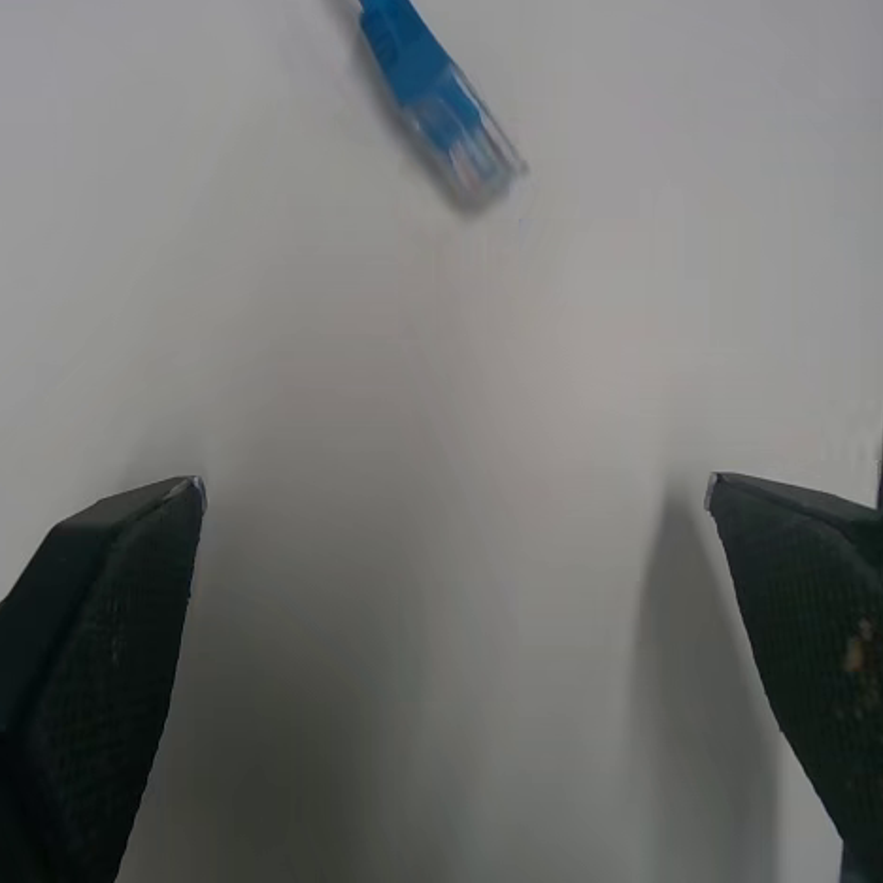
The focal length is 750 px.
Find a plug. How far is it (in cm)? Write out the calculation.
Position in the image: (459, 146)
Edge pixels: (395, 105), (456, 64)
Size in pixels = sqrt((456 - 395)^2 + (105 - 64)^2) = 73 px
Actual size: about 1.2 cm
Distance from the camera = focal length * actual size / size in pixels = 750 * 1.2 / 73 = 12.3 cm
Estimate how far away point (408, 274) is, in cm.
11.7
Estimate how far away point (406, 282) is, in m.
0.117
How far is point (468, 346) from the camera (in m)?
0.115
